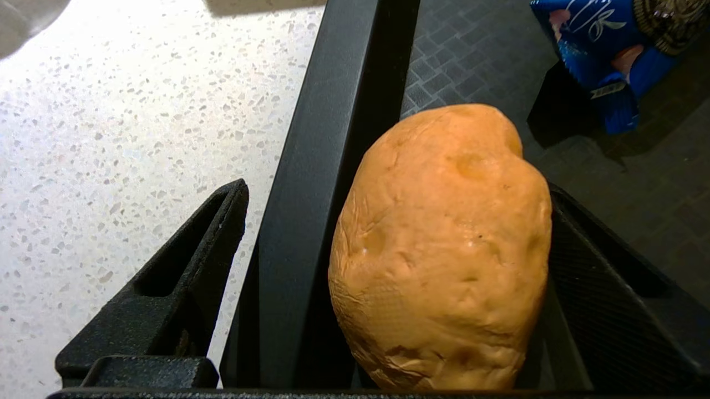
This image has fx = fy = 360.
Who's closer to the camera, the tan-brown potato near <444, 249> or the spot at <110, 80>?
The tan-brown potato near <444, 249>

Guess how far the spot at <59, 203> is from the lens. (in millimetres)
About 190 mm

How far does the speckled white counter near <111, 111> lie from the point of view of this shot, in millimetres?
About 207 mm

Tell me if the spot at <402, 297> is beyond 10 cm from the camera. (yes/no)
No

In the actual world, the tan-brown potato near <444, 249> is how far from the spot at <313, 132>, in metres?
About 0.077 m

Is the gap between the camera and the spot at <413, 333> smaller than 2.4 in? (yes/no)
No

